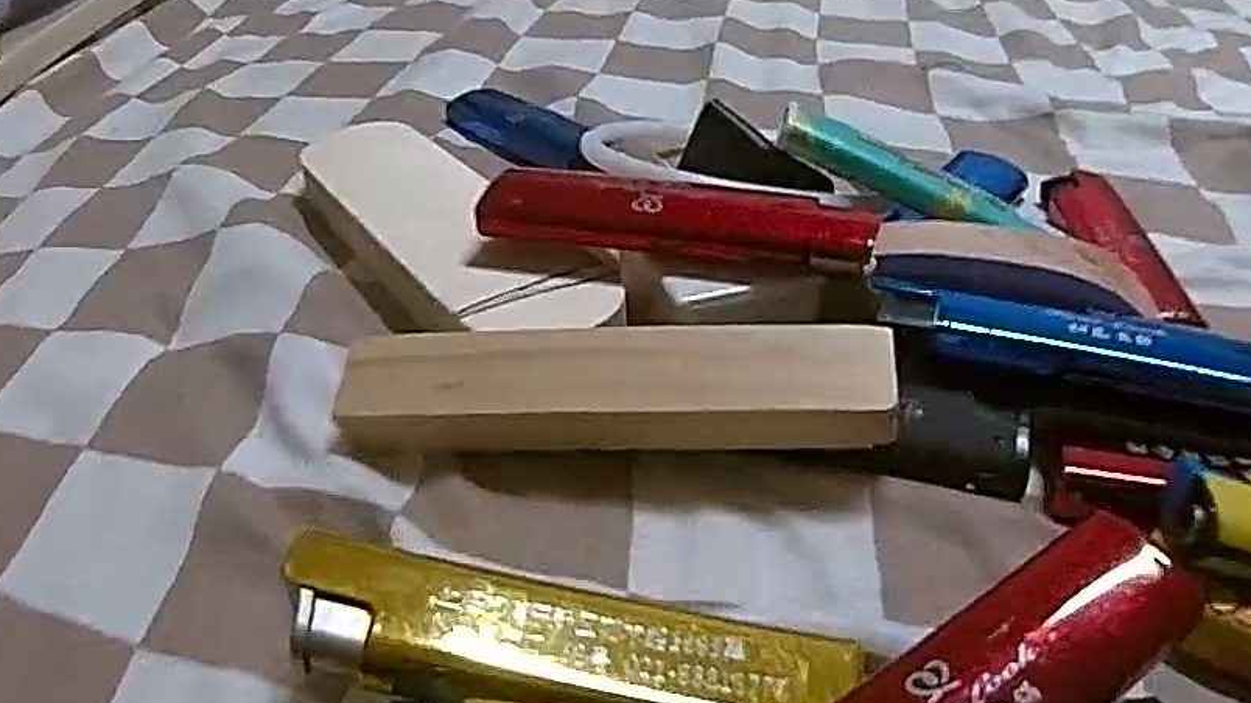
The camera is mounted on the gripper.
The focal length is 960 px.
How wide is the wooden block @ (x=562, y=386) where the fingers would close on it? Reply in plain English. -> A gripper closing on the wooden block @ (x=562, y=386) needs an opening of about 2.1 cm.
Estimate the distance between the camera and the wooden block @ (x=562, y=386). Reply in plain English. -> From the viewpoint of this photo, the wooden block @ (x=562, y=386) is 15.5 cm away.
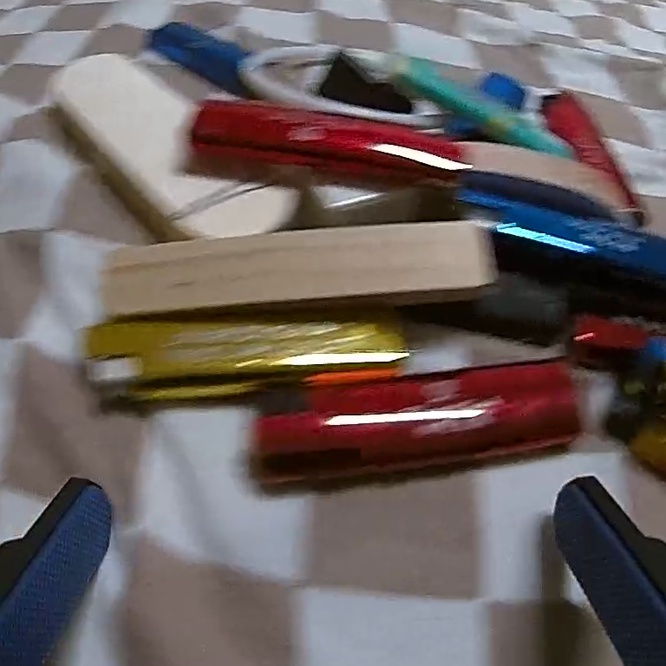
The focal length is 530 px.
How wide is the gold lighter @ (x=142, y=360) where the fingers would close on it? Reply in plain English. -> A gripper closing on the gold lighter @ (x=142, y=360) needs an opening of about 1.8 cm.
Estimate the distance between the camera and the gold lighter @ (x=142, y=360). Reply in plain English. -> From the viewpoint of this photo, the gold lighter @ (x=142, y=360) is 12.1 cm away.
